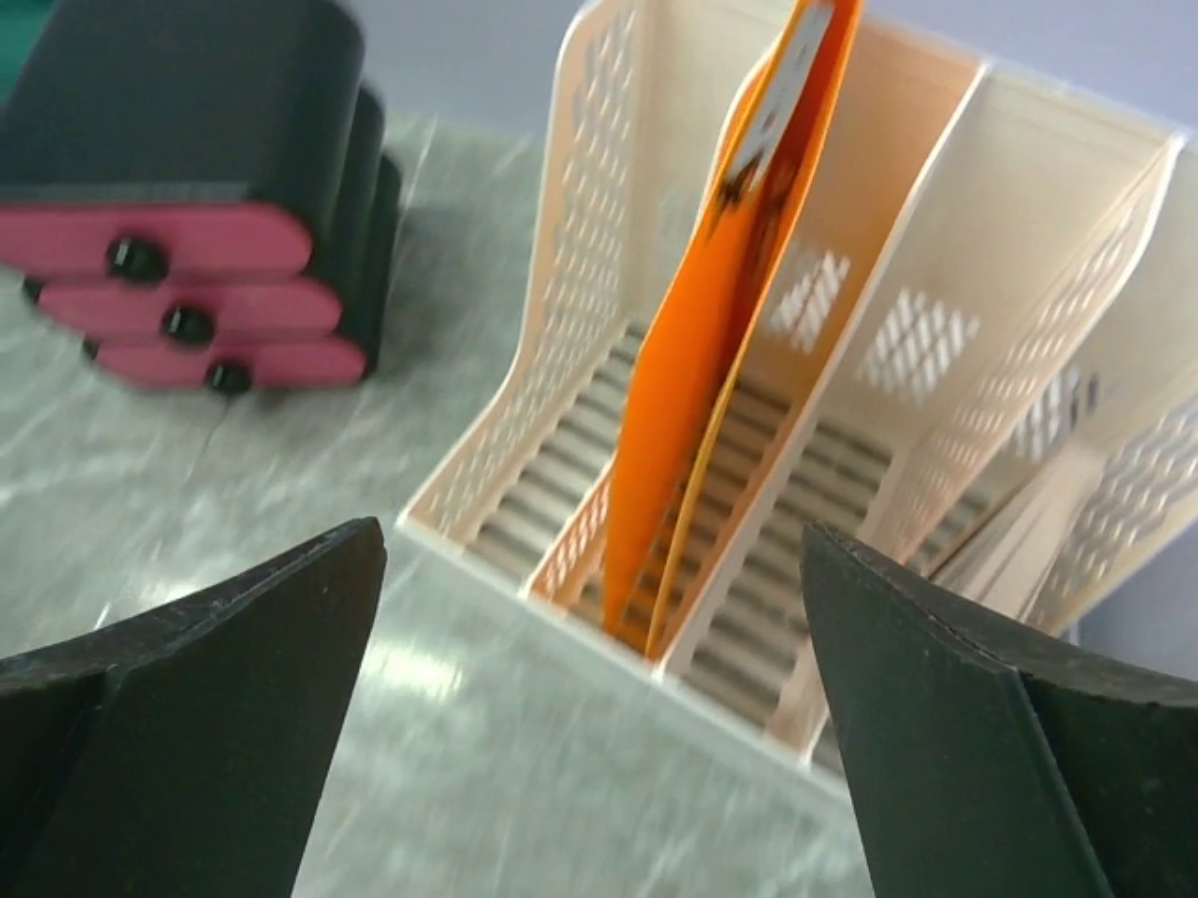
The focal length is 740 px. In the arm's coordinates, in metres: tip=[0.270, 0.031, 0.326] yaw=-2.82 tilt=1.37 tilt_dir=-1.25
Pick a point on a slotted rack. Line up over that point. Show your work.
Slotted rack: pixel (983, 285)
Spot straight below the gripper: (601, 735)
Offset right in the picture ≈ 0.201 m
Offset up in the picture ≈ 0.204 m
Picture right, in the arm's axes = (cos(yaw), sin(yaw)) = (cos(-2.82), sin(-2.82)) = (-0.949, -0.316)
Picture up, in the arm's axes = (-sin(yaw), cos(yaw)) = (0.316, -0.949)
Move = offset right × picture right + offset up × picture up = 0.201 × (-0.949, -0.316) + 0.204 × (0.316, -0.949) = (-0.126, -0.257) m
New position = tip + move = (0.270, 0.031) + (-0.126, -0.257) = (0.144, -0.226) m
Distance to move = √((-0.126)² + (-0.257)²) = 0.286 m
Lined up before the move (within 0.02 m)? 0.286 ≥ 0.02, so no
